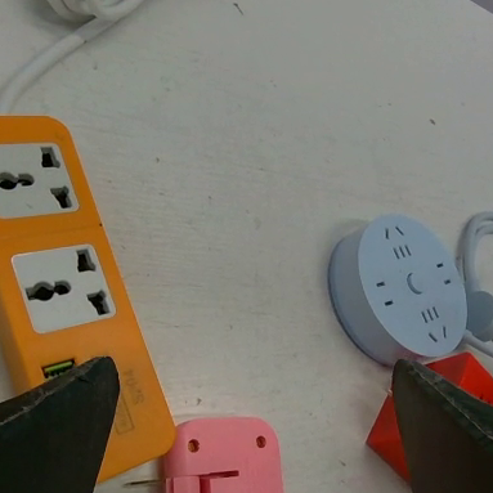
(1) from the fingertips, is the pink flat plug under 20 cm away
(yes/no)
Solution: yes
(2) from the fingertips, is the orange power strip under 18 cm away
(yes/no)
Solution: yes
